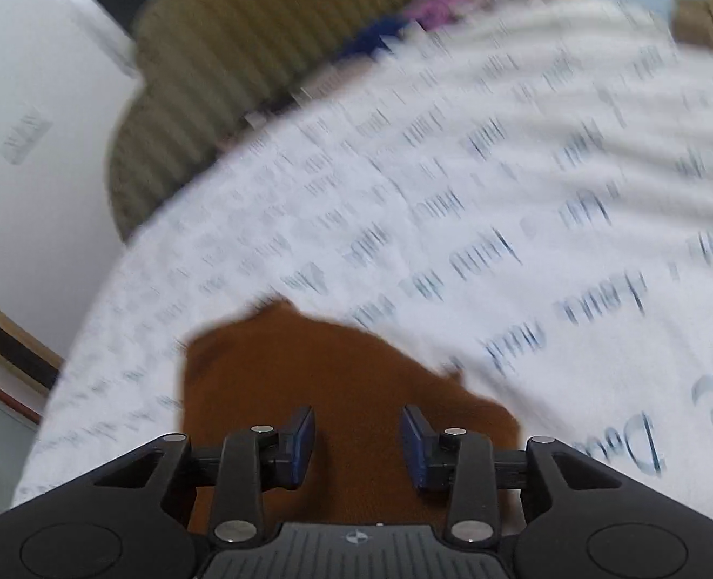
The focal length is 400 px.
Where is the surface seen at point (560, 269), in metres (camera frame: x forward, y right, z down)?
(0.192, 0.107, -0.012)

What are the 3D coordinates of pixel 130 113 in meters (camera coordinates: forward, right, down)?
(1.000, -0.683, -0.551)

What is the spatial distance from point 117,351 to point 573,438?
0.512 m

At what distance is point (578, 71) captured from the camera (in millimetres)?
274

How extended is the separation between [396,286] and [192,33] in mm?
1230

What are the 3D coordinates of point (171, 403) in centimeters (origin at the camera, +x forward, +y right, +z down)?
(32.1, -16.5, 9.9)

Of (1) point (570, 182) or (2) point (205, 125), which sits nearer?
(1) point (570, 182)

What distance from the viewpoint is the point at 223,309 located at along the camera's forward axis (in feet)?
1.209

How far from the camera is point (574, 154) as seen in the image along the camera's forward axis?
0.229 metres

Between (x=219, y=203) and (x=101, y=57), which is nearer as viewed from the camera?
(x=219, y=203)

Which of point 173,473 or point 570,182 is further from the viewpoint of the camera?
point 570,182

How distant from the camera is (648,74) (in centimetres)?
21.5

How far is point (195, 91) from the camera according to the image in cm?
108.1

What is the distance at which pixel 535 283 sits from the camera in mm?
197

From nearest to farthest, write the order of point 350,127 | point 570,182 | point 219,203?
point 570,182
point 350,127
point 219,203

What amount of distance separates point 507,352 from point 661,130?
0.180 metres

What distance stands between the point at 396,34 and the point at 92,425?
1.049 meters

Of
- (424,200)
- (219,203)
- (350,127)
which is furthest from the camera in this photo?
(219,203)

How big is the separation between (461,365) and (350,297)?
10.7 centimetres

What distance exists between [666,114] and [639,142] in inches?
1.47

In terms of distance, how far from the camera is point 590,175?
21.2cm

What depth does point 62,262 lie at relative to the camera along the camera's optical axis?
3.389 feet

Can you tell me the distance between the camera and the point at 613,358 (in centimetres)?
14.7
